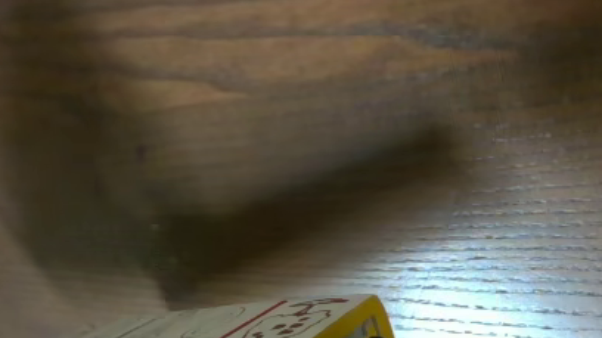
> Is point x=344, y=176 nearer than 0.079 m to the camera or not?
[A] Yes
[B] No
B
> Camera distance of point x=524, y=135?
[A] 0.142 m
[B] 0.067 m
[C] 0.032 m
A
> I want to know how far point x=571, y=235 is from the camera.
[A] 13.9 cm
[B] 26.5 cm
A
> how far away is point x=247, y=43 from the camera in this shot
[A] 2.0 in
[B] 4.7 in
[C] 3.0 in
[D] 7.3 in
D
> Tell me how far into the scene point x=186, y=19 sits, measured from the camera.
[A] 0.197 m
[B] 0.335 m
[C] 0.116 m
A
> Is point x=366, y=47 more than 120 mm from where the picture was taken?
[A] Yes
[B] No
A
